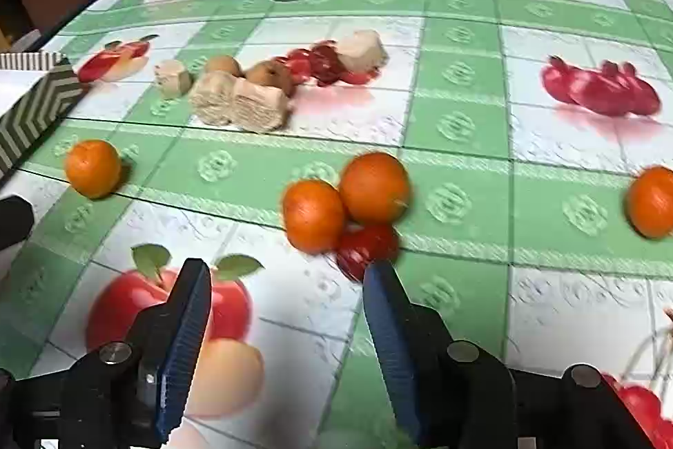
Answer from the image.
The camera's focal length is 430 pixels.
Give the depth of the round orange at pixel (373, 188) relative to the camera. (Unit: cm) 16.9 centimeters
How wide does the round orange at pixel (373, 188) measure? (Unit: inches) 1.2 inches
